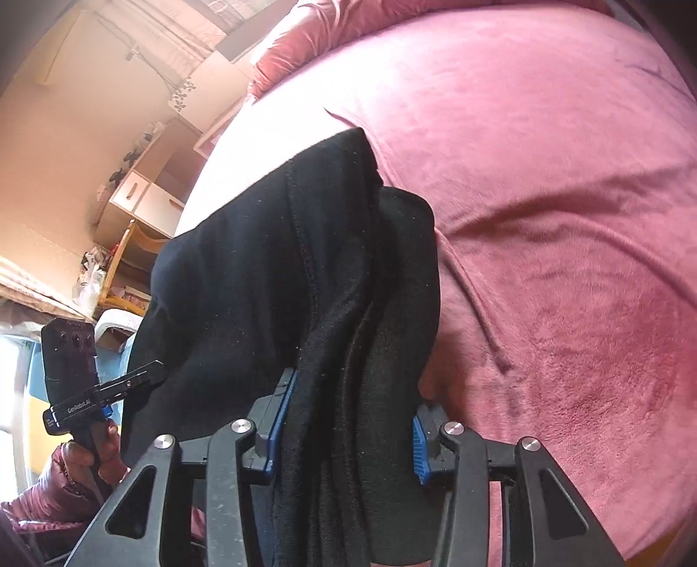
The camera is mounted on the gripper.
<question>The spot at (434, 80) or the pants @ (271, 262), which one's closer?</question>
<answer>The pants @ (271, 262) is closer to the camera.</answer>
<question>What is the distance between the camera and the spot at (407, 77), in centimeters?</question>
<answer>The camera is 26.5cm from the spot at (407, 77).</answer>
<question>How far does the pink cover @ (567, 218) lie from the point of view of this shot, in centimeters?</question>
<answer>I'd estimate 11.5cm.</answer>
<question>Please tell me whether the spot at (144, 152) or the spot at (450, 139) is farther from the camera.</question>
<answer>That's the spot at (144, 152).</answer>
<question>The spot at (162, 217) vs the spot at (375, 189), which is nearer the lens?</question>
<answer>That would be the spot at (375, 189).</answer>
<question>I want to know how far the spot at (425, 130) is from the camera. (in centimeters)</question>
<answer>The camera is 20.1cm from the spot at (425, 130).</answer>
